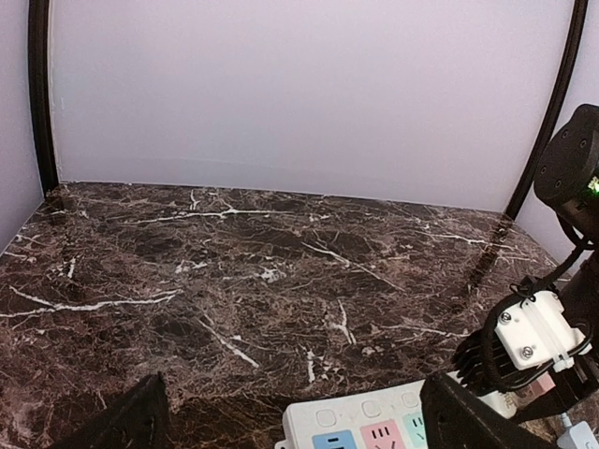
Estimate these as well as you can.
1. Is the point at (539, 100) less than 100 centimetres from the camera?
Yep.
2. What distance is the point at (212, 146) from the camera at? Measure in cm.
58.1 centimetres.
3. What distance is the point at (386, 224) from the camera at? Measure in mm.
586 millimetres.
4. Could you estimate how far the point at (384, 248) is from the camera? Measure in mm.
519 millimetres.
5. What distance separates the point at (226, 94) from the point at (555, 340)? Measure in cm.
56.7 centimetres.
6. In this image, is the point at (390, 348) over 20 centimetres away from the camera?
Yep.
